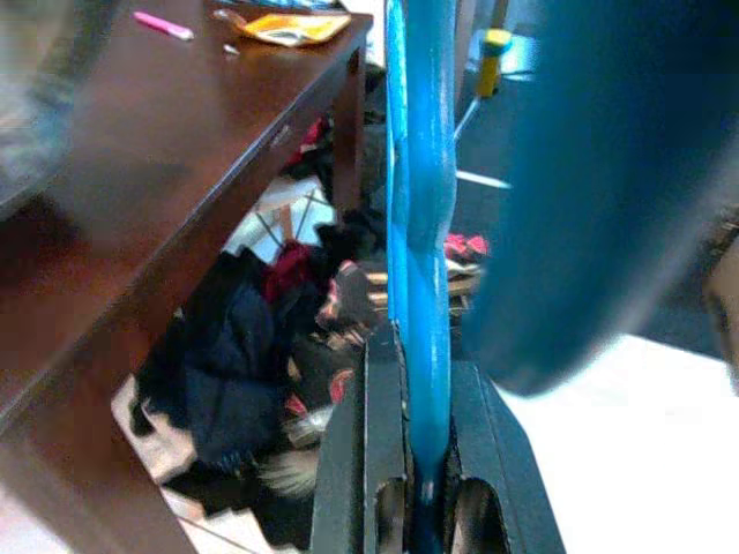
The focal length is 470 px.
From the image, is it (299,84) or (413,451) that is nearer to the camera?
(413,451)

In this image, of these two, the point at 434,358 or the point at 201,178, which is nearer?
the point at 434,358

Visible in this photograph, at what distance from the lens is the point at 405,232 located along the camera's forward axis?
73 mm

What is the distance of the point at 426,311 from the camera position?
0.230ft

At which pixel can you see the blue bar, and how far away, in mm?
[416, 230], 71 mm

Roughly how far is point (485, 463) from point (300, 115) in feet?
1.450

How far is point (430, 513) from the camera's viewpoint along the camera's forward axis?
7.4 cm

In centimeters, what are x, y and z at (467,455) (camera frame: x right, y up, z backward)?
(1.5, -2.7, -6.9)

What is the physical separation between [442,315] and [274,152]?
368 millimetres

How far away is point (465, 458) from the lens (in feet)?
0.225

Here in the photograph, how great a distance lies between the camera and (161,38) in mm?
564

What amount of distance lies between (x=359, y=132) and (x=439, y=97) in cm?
79.9

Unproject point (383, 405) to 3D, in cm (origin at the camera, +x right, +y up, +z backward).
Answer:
(0.3, -2.2, -7.6)

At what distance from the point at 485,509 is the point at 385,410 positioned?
2.0cm

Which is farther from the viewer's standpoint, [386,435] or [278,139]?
[278,139]

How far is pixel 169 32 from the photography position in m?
0.578

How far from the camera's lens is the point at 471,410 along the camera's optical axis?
7.7 centimetres

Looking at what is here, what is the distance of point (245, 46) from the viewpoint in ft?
1.823
